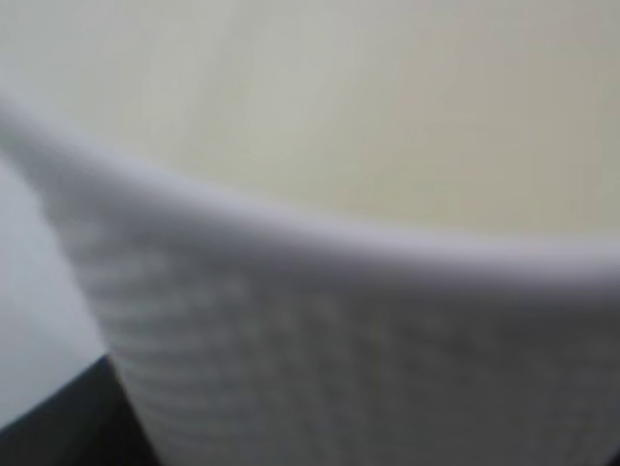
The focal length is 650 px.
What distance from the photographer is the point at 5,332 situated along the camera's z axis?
22.2 centimetres

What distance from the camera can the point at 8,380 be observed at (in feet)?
0.69

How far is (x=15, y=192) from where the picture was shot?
272mm

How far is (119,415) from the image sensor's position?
83 millimetres

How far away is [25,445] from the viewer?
0.248ft

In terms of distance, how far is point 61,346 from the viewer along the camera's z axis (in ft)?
0.72

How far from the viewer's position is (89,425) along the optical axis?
0.260 feet

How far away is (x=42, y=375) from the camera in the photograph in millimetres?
212
